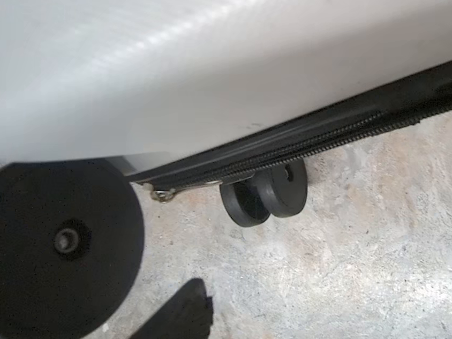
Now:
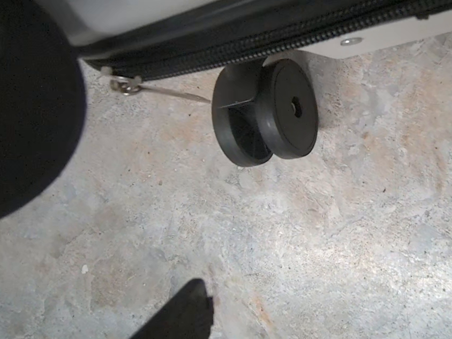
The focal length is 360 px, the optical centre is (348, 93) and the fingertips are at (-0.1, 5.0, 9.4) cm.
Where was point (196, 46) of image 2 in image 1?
[216, 166]
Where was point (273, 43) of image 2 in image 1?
[272, 156]
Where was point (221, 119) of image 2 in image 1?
[228, 191]
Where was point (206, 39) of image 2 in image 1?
[223, 162]
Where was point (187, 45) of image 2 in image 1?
[209, 167]
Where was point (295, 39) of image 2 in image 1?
[289, 154]
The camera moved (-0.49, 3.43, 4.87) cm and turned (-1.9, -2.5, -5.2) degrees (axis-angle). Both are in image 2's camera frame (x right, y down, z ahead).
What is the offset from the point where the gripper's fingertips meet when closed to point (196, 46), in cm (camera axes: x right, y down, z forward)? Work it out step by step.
Match in image 1: (216, 166)
Lens distortion: small, but non-square pixels can throw off triangulation
Estimated depth: about 12.6 cm
Right of the camera = (x - centre x) * depth / focal length = (196 - 348) * 12.6 / 360 = -5.3 cm
Down from the camera = (y - centre y) * depth / focal length = (46 - 93) * 12.6 / 360 = -1.6 cm
Offset = (right, down, depth) - fingertips = (-5.3, -1.6, 12.6) - (-0.1, 5.0, 9.4) = (-5.2, -6.6, 3.2) cm
Would closing now pinch that exact spot? no
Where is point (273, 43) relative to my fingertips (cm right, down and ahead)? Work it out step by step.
Match in image 1: (272, 156)
Lens distortion: small, but non-square pixels can throw off triangulation
Estimated depth: about 12.0 cm
Right of the camera = (x - centre x) * depth / focal length = (273 - 348) * 12.0 / 360 = -2.5 cm
Down from the camera = (y - centre y) * depth / focal length = (43 - 93) * 12.0 / 360 = -1.7 cm
Offset = (right, down, depth) - fingertips = (-2.5, -1.7, 12.0) - (-0.1, 5.0, 9.4) = (-2.4, -6.7, 2.6) cm
Would closing now pinch that exact spot? no
